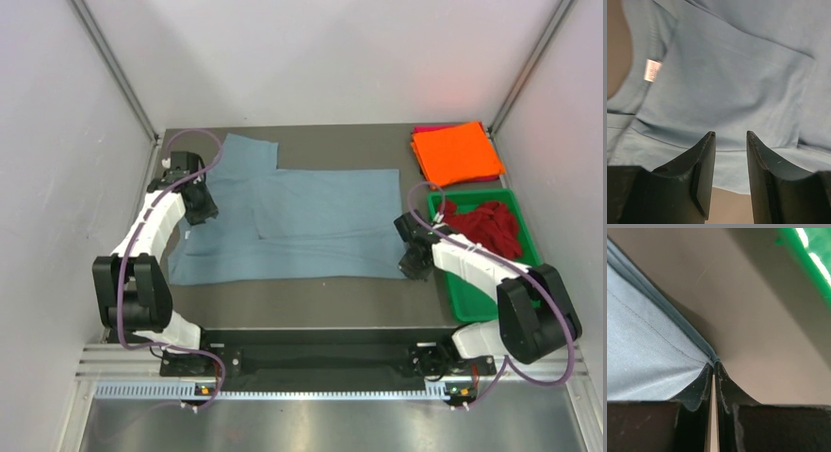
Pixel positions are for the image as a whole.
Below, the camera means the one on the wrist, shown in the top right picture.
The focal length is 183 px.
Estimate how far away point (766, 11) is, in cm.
20.6
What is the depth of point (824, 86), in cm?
24.8
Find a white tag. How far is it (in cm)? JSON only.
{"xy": [651, 70], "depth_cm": 21.6}
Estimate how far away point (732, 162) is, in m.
0.278
